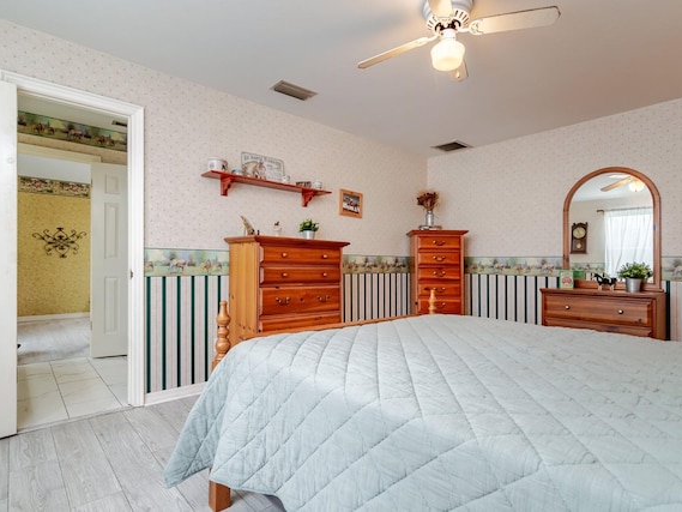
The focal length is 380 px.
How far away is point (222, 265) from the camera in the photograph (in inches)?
128

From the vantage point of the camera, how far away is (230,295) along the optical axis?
3.23 m

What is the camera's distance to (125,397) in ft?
9.64

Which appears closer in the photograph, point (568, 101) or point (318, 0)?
point (318, 0)

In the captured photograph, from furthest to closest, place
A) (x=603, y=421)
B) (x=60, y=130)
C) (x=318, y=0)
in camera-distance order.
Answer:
(x=60, y=130)
(x=318, y=0)
(x=603, y=421)

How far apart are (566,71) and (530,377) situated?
2.58 meters

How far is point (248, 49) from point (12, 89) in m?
1.40

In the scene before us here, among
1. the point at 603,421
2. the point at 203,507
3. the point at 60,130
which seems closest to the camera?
the point at 603,421

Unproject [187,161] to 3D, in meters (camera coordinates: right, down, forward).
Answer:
(-1.21, -0.75, 3.05)

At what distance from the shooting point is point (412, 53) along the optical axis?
2557 mm

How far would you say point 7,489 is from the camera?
1732 mm

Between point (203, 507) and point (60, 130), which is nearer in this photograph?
point (203, 507)

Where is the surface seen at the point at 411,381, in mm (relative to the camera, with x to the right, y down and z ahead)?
(192, 343, 1046)

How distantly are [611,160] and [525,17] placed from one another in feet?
8.25

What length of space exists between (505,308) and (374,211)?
5.98ft

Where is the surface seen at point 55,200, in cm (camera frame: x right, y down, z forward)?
(-507, -98, 686)

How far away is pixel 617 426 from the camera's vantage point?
2.52 feet

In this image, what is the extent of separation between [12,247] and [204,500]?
1846 millimetres

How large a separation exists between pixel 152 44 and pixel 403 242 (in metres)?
3.24

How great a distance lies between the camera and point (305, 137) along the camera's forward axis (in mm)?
3795

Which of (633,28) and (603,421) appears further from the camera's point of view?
(633,28)

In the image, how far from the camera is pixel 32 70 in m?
2.42

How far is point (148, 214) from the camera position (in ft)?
9.32
